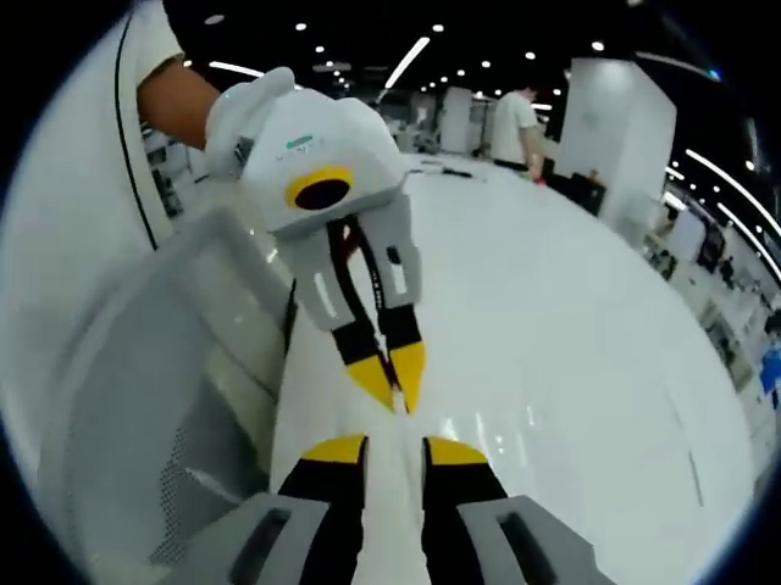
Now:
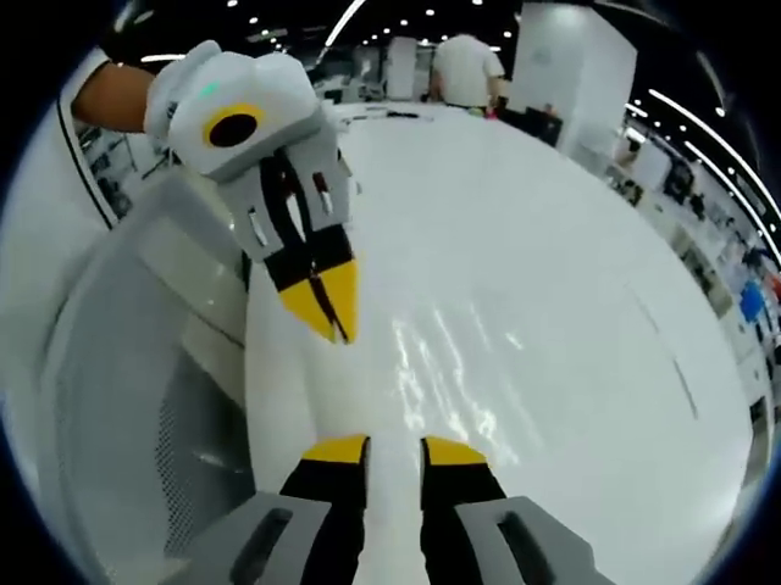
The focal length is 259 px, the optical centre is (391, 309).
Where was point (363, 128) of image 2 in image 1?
[420, 185]
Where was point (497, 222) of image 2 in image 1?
[542, 304]
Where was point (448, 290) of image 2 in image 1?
[489, 376]
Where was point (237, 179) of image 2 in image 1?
[303, 239]
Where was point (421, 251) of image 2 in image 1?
[467, 330]
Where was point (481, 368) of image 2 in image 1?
[509, 458]
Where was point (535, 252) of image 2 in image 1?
[575, 339]
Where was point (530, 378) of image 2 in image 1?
[553, 470]
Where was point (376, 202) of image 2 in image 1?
[427, 269]
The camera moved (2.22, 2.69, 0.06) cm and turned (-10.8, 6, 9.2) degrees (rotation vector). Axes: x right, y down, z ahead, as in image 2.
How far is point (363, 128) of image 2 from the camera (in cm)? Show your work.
In image 1: (420, 185)
Lens distortion: too large to triangulate
Depth ~ 70.8 cm
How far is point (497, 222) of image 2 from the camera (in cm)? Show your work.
In image 1: (542, 304)
Lens distortion: too large to triangulate
Depth ~ 37.3 cm
